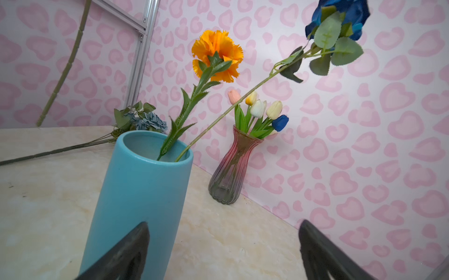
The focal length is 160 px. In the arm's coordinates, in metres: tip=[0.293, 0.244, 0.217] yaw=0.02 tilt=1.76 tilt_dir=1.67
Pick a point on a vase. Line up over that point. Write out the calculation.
Vase: at (142, 194)
Where the gripper would land: below the image
Offset right in the image ≈ -0.061 m
Offset up in the image ≈ 0.038 m
Image right, in the arm's axes = (cos(yaw), sin(yaw)) = (cos(0.02), sin(0.02)) = (1.000, 0.020)
Image up, in the arm's axes = (-sin(yaw), cos(yaw)) = (-0.020, 1.000)
Move = offset right · image right + offset up · image up = -0.061 · (1.000, 0.020) + 0.038 · (-0.020, 1.000) = (-0.062, 0.037) m
Target = tip + move = (0.293, 0.244) + (-0.062, 0.037) = (0.231, 0.281) m
Distance to move = √((-0.062)² + 0.037²) = 0.072 m
Lined up before moving (within 0.02 m)? 0.072 ≥ 0.02, so no
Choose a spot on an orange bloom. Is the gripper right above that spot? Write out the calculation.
Orange bloom: at (214, 42)
Where the gripper would land: below the image
Offset right in the image ≈ -0.060 m
Offset up in the image ≈ 0.174 m
Image right, in the arm's axes = (cos(yaw), sin(yaw)) = (cos(0.02), sin(0.02)) = (1.000, 0.020)
Image up, in the arm's axes = (-sin(yaw), cos(yaw)) = (-0.020, 1.000)
Move = offset right · image right + offset up · image up = -0.060 · (1.000, 0.020) + 0.174 · (-0.020, 1.000) = (-0.063, 0.173) m
Target = tip + move = (0.293, 0.244) + (-0.063, 0.173) = (0.230, 0.417) m
Distance to move = √((-0.063)² + 0.173²) = 0.184 m
Lined up (within 0.02 m)? 0.184 ≥ 0.02, so no
